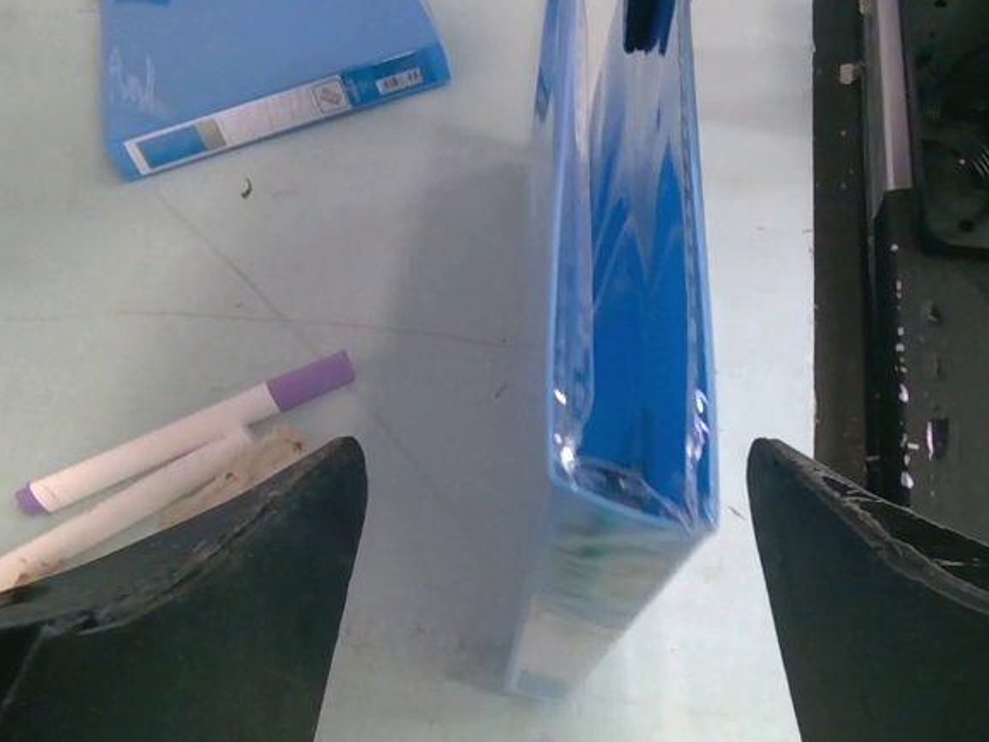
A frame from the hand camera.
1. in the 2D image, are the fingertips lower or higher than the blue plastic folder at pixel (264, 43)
lower
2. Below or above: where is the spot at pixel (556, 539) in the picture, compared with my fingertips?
below
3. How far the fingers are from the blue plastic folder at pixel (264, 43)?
31 centimetres
